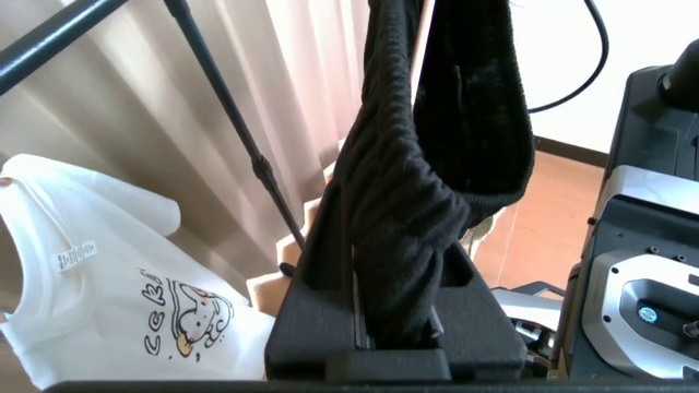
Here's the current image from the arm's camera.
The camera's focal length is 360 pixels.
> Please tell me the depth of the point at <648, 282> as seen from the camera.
15.0 in.
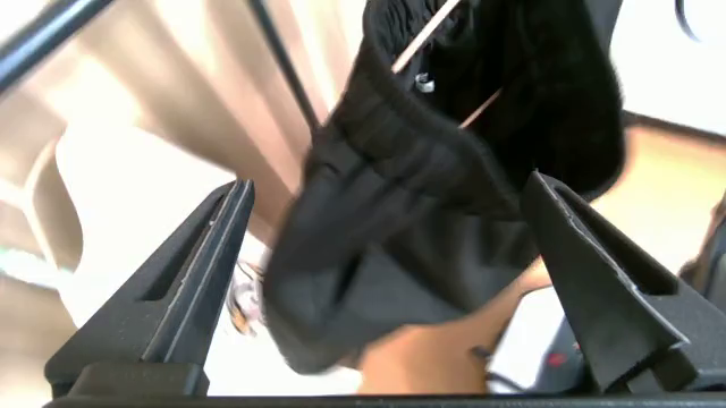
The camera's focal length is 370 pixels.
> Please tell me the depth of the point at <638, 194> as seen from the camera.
50.0 in.
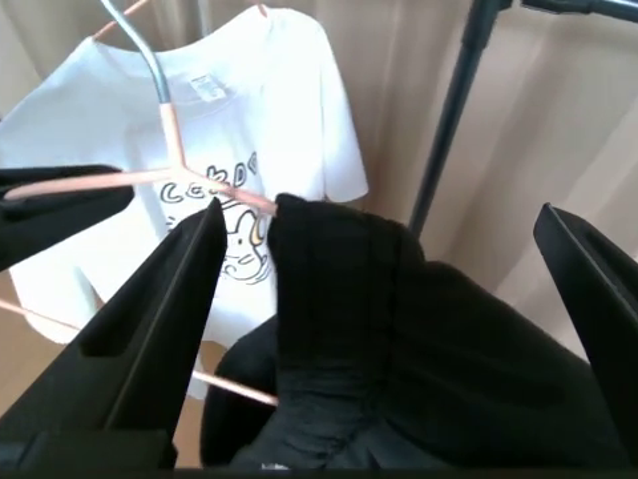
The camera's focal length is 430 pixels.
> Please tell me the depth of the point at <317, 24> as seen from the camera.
21.6 in.
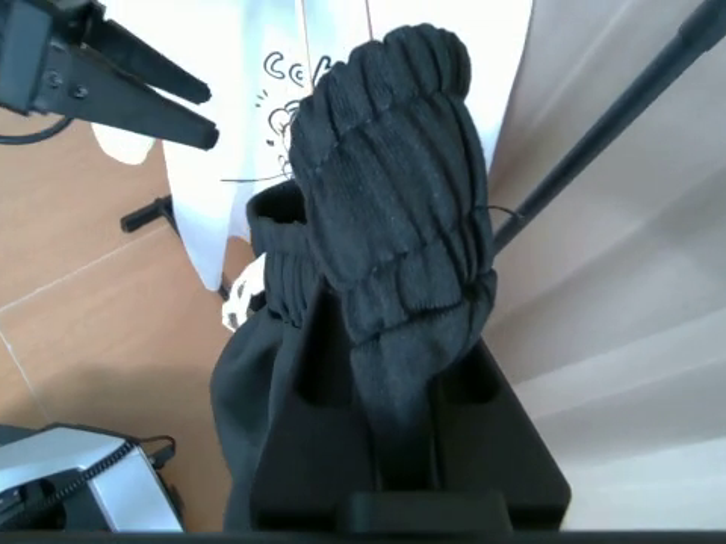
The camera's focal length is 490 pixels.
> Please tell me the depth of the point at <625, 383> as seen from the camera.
32.6 in.
